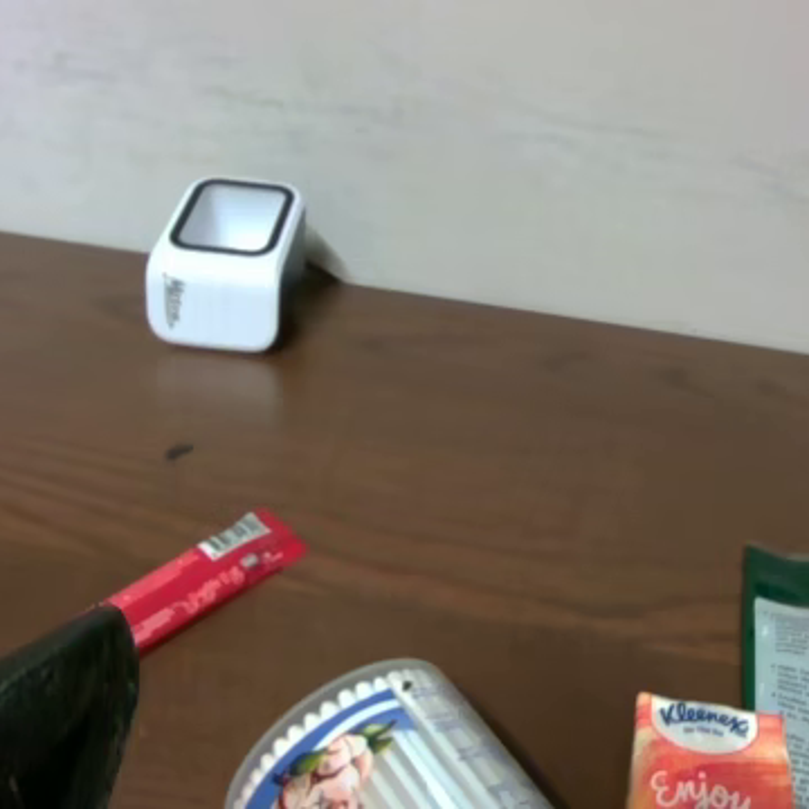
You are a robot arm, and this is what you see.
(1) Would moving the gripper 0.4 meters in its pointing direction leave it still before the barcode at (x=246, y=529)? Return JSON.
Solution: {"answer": false}
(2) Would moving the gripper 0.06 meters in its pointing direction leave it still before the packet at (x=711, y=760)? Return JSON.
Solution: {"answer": true}
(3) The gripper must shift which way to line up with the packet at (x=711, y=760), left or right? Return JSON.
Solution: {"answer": "right"}
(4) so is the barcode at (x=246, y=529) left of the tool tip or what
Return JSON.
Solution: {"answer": true}
